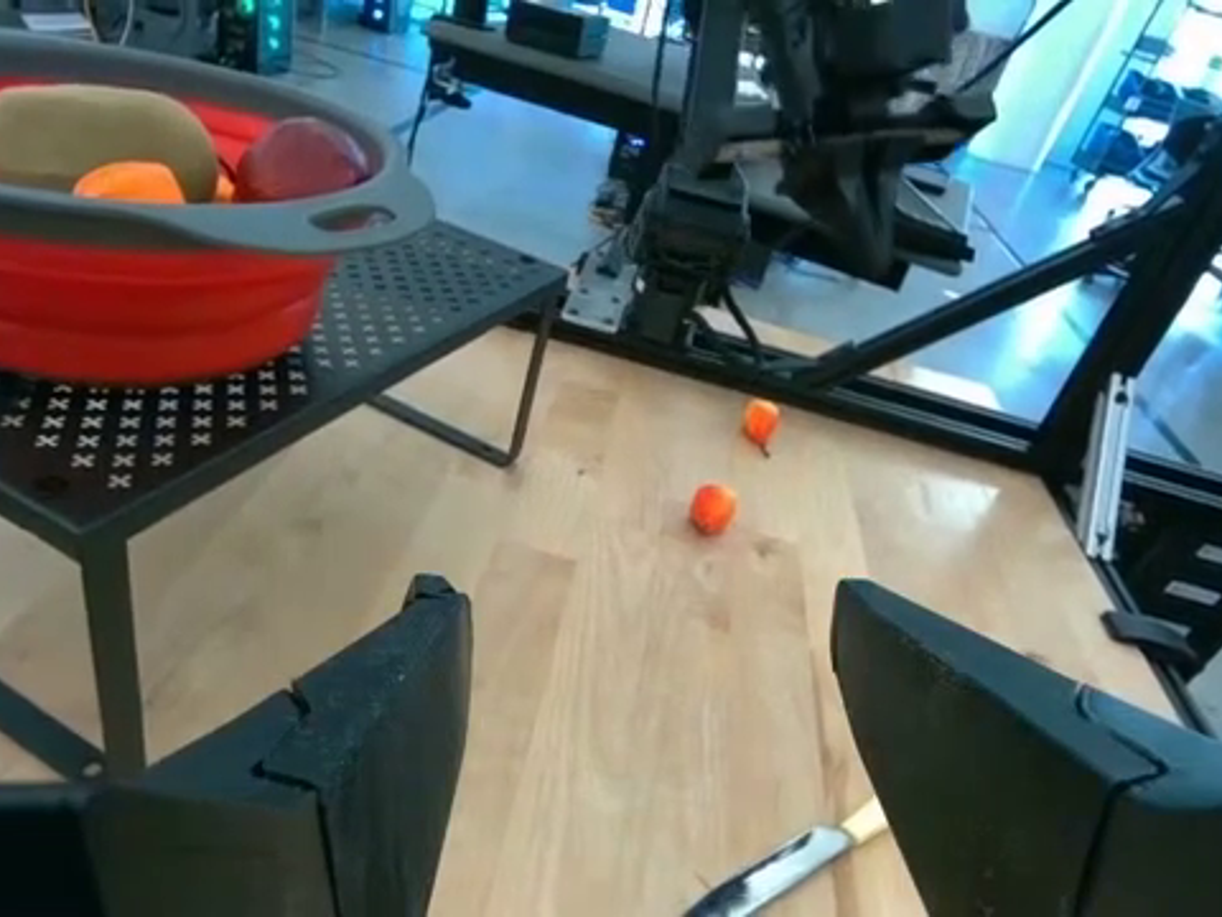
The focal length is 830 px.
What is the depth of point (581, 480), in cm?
55.8
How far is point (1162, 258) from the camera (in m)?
0.617
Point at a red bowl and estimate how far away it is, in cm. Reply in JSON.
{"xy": [85, 291], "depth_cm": 23.9}
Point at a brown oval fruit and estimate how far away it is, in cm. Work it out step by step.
Location: (304, 161)
Opposite edges: (240, 159), (365, 159)
Span in pixels = 365 - 240 = 125 px
Actual span: about 4.2 cm
Depth = focal length * actual span / span in pixels = 830 * 4.2 / 125 = 27.9 cm
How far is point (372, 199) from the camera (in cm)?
26.5
